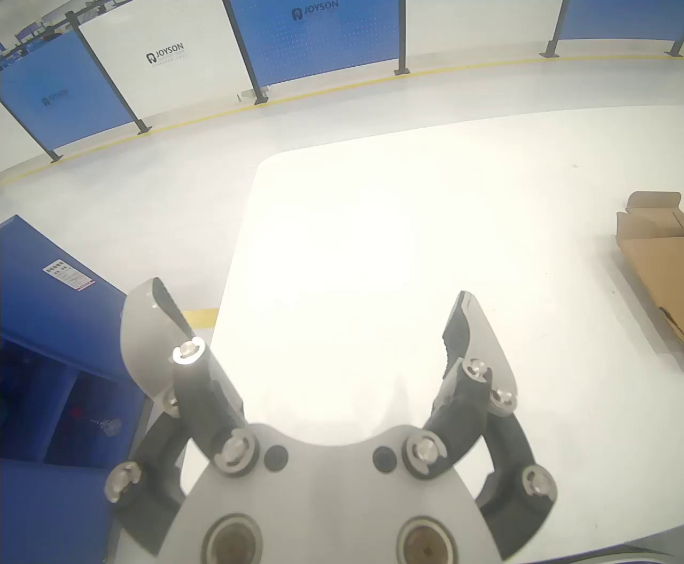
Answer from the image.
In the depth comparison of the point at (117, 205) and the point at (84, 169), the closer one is the point at (117, 205).
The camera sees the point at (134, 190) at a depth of 2.20 metres.
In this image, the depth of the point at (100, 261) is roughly 1.70 metres.
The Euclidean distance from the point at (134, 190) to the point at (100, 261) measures 0.85 metres.
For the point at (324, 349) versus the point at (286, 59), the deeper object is the point at (286, 59).
